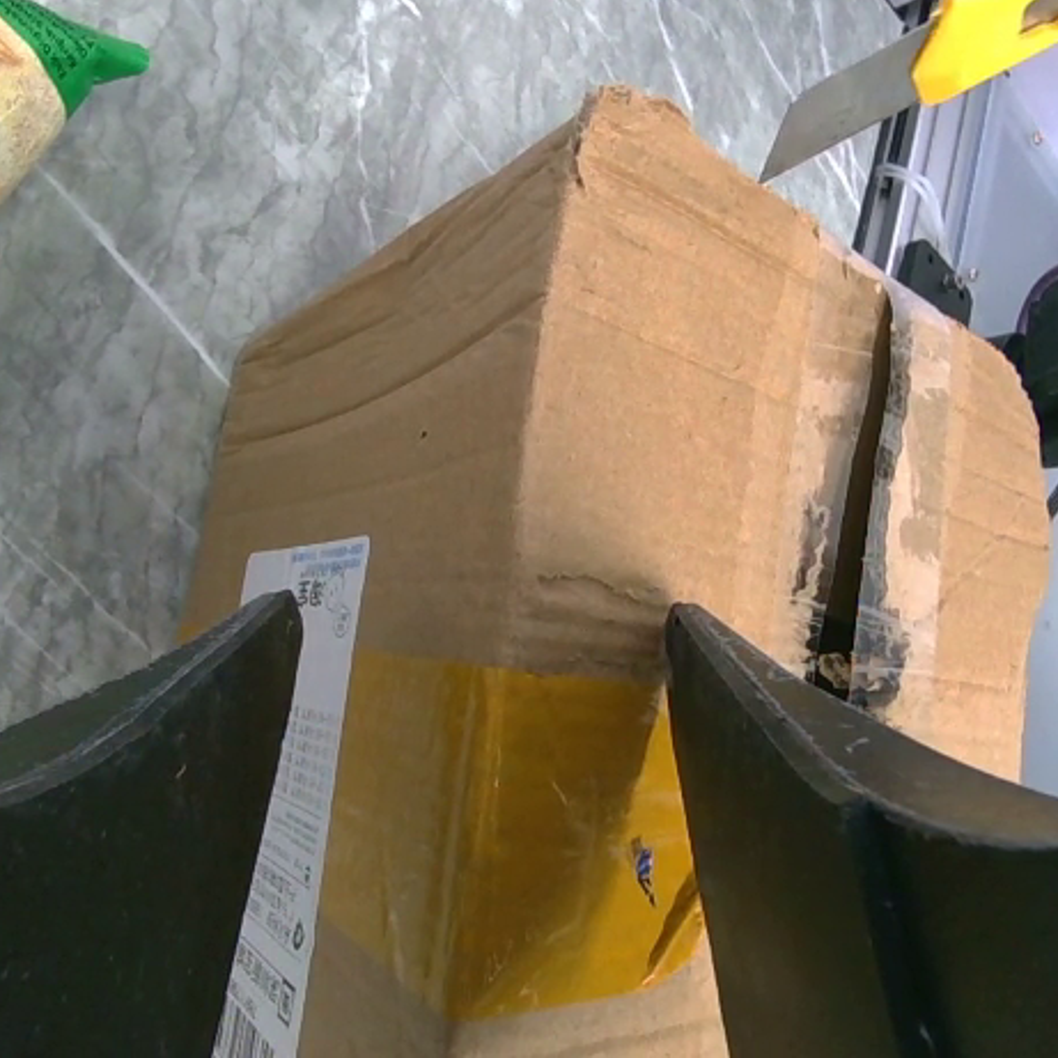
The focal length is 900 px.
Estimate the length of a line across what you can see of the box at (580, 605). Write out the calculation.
True size ≈ 16.0 cm
Edge pixels: (328, 852), (900, 295)
Size in the image = sqrt((900 - 328)^2 + (852 - 295)^2) = 798 px
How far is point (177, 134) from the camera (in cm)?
28.2
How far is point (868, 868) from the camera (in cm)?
6.4
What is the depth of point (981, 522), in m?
0.21
